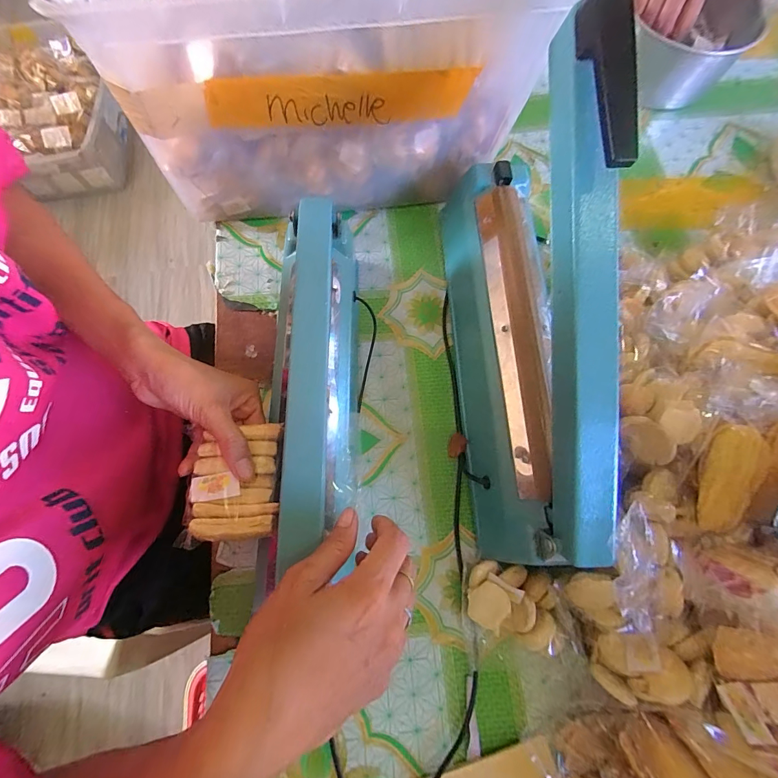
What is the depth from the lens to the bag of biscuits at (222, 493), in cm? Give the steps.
Edge pixels: (243, 425), (242, 542)
Actual span across the line of sight: about 8.7 cm
Apparent span = sqrt((243 - 242)^2 + (542 - 425)^2) = 117 px
Focal length: about 370 px
Distance = focal length * actual span / apparent span = 370 * 8.7 / 117 = 27.5 cm
